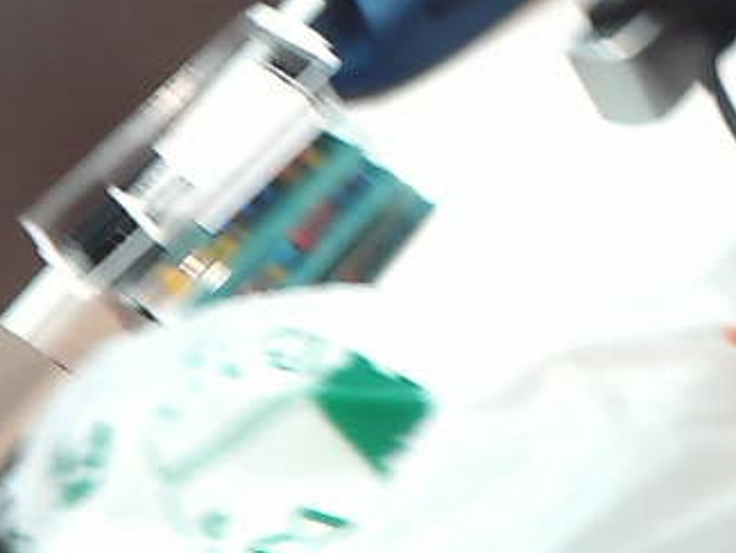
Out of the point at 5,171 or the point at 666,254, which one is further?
the point at 5,171

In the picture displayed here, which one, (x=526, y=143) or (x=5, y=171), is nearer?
(x=526, y=143)

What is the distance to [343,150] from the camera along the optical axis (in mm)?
523

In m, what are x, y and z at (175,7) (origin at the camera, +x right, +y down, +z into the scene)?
(-0.119, -0.166, 0.644)

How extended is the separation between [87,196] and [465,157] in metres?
0.202

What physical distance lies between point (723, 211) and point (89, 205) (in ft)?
1.060

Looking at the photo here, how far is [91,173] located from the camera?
22.00 inches

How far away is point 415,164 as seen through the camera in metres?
0.554

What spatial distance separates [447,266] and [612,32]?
0.955 ft

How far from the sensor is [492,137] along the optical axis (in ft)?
1.748

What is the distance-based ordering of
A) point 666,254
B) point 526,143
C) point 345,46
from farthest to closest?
point 345,46, point 526,143, point 666,254

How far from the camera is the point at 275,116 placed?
51.9cm

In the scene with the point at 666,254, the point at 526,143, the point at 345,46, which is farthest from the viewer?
the point at 345,46

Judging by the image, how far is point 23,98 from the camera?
60.2cm

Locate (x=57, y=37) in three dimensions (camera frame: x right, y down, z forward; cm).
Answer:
(-17.8, -13.8, 60.3)

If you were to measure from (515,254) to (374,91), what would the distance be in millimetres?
182

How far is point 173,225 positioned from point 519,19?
23.1cm

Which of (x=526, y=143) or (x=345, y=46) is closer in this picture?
(x=526, y=143)

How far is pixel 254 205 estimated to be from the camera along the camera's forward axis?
0.521 metres

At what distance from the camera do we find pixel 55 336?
2.079ft

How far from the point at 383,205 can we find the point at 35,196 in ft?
0.771

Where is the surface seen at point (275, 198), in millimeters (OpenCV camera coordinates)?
(-47, -39, 520)

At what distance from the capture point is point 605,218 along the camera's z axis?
45.4cm
